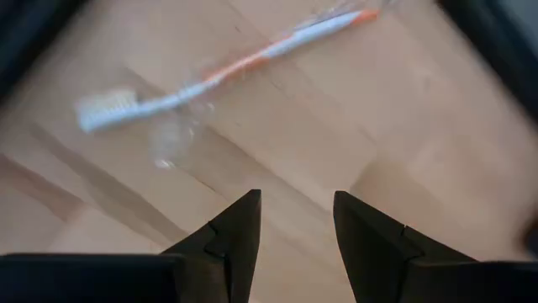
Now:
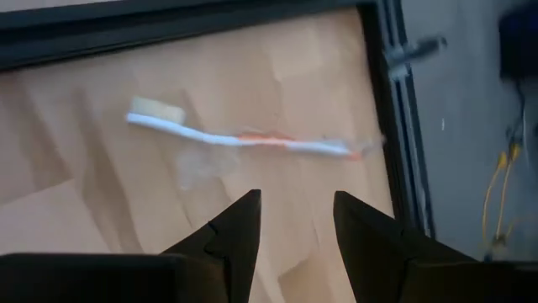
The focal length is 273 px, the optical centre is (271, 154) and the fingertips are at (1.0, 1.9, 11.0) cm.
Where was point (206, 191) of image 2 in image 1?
[205, 151]
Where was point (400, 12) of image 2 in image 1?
out of view
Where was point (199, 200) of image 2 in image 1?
[207, 164]
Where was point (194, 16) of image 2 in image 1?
out of view
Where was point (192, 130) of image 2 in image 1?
[148, 103]
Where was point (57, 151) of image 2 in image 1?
[57, 186]
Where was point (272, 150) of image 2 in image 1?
[248, 71]
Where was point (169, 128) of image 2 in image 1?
[125, 116]
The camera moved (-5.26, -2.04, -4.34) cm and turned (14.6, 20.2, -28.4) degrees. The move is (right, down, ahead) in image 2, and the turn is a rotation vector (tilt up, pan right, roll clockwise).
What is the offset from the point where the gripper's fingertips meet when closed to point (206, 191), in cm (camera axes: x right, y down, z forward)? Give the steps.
Match in image 1: (205, 151)
Lens distortion: small
Without the rotation = (205, 151) rotated by (-14.6, -20.2, 28.4) degrees = (83, 161)
Parallax in x = 83 - 206 = -123 px
Pixels from centre = 83 - 271 = -188 px
Depth = (focal length * move right - pixels from centre * move ahead) / parallax = (273 * (-5.26) - (-188) * (-4.34)) / (-123) = (-1435.98 - 815.92) / (-123) = -2251.9 / (-123) = 18.3 cm
Right of the camera = (x - centre x) * depth / focal length = (206 - 271) * 18.3 / 273 = -4.4 cm
Down from the camera = (y - centre y) * depth / focal length = (191 - 154) * 18.3 / 273 = 2.5 cm
From the fingertips = (right, down, depth) - fingertips = (-4.4, 2.5, 18.3) - (1.0, 1.9, 11.0) = (-5.4, 0.6, 7.3) cm
If I closed now, would that point be between the fingertips? no
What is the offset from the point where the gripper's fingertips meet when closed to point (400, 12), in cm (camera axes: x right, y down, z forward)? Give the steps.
Match in image 1: out of view, so can't triangulate
Depth by eye: about 23.7 cm
Right of the camera: about 11.4 cm
Down from the camera: about -12.5 cm
From the fingertips = (right, down, depth) - fingertips = (11.4, -12.5, 23.7) - (1.0, 1.9, 11.0) = (10.4, -14.4, 12.7) cm
If I closed now, would that point be between the fingertips? no
